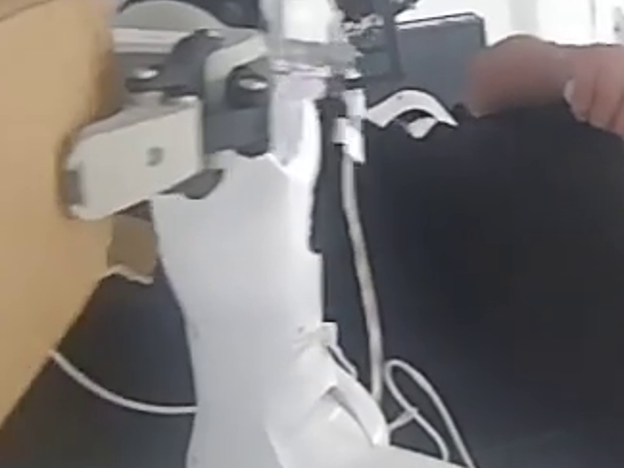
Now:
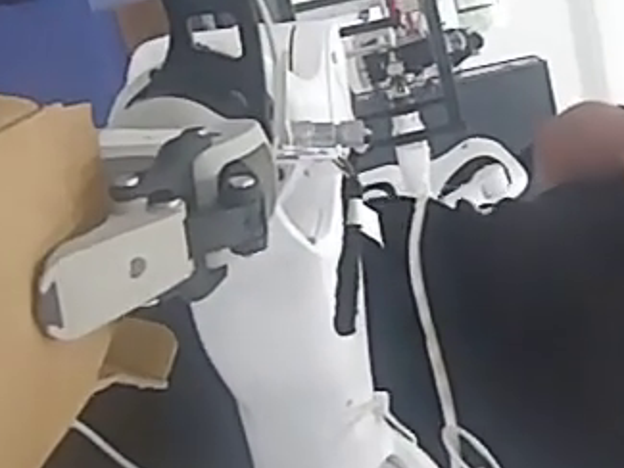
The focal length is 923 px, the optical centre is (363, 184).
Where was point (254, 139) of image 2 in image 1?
[257, 46]
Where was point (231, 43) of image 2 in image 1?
out of view
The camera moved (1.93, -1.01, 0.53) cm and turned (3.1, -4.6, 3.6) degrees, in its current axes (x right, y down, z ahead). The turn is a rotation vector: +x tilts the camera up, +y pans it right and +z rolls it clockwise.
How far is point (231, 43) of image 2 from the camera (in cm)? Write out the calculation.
In image 1: out of view, so can't triangulate
Depth ≈ 34.9 cm
